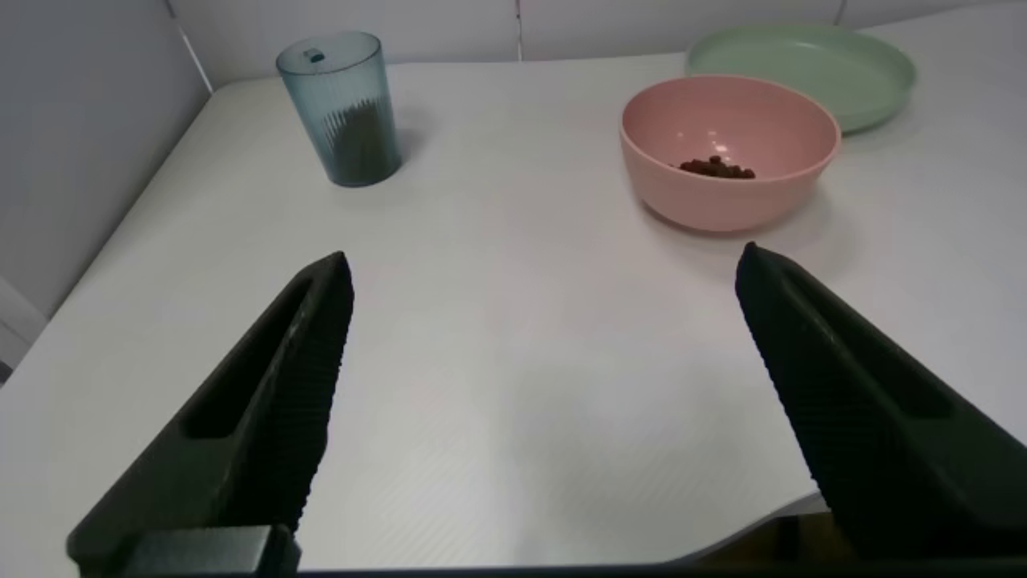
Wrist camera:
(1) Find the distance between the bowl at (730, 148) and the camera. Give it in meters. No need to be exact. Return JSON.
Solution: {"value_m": 0.43}
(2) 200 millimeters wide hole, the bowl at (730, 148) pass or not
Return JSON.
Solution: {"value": true}
